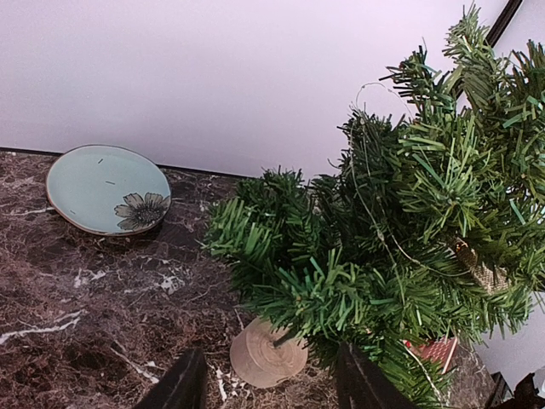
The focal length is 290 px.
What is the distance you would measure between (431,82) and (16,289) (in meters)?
0.413

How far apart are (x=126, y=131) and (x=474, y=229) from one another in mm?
515

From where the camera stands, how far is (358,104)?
25.60 inches

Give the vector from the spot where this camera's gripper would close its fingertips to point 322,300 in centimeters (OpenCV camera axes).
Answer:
(2.5, -0.9, 4.1)

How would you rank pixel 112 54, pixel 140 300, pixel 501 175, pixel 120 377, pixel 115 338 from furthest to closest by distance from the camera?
pixel 112 54 → pixel 140 300 → pixel 115 338 → pixel 120 377 → pixel 501 175

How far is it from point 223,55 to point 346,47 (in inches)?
10.13

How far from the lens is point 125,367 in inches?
9.74

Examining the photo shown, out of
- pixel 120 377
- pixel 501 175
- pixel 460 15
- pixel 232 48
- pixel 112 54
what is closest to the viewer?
pixel 501 175

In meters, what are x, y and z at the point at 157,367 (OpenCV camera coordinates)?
(-0.116, 0.173, 0.265)

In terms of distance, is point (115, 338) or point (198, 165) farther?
point (198, 165)

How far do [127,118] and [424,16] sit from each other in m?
0.683

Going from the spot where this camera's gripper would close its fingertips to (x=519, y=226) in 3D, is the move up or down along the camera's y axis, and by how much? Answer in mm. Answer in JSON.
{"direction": "up", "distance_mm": 43}

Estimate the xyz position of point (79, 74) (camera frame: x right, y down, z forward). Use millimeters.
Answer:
(-289, -204, 359)

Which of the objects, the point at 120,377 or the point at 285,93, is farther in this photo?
the point at 285,93

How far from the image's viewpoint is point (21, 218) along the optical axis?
0.956ft

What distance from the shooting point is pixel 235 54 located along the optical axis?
454mm

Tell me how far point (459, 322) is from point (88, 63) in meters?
0.532

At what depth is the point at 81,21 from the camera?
0.305 metres

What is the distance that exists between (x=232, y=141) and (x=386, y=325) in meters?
0.502

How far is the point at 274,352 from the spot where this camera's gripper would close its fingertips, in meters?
0.232

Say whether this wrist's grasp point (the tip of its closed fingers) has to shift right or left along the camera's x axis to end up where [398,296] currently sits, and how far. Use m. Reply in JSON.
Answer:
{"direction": "right", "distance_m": 0.065}

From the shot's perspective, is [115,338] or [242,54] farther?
[242,54]

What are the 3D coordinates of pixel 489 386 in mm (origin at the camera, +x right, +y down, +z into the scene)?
(567, 457, 485)

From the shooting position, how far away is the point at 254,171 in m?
0.676

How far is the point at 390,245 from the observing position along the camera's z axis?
0.151 m

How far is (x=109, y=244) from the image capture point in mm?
346

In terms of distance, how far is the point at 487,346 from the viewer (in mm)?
598
